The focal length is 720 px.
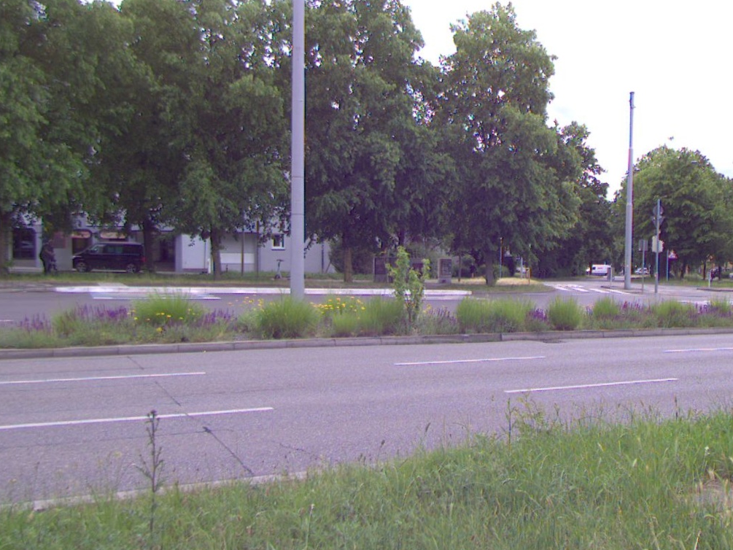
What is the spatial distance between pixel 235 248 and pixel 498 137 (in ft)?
81.7

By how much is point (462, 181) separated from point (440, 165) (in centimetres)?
284

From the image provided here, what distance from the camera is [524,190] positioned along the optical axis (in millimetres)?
34730

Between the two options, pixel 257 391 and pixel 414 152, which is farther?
pixel 414 152

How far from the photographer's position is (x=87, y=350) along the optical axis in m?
12.7

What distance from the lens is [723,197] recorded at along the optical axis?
197 ft

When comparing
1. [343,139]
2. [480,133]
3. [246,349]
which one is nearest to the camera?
[246,349]

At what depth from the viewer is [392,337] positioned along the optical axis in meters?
15.1

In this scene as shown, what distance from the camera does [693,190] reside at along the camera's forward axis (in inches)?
2461

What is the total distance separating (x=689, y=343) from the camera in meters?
14.1

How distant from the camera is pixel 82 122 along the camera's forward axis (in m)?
30.2

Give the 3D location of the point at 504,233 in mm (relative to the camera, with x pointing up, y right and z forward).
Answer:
(2043, 7177, 36703)

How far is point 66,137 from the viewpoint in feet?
105

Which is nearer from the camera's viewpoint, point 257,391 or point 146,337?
point 257,391

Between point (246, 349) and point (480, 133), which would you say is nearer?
point (246, 349)

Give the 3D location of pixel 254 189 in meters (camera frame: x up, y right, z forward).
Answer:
(3.54, -4.74, 31.67)

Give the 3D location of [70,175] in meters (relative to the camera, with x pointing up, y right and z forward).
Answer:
(3.59, -11.03, 28.35)

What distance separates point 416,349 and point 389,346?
1.86ft

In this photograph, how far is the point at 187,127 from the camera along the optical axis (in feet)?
116

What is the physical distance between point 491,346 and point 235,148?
23.9 m

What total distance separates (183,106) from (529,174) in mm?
16260

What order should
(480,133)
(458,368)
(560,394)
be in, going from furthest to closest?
(480,133)
(458,368)
(560,394)

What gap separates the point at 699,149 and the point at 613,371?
69490 millimetres
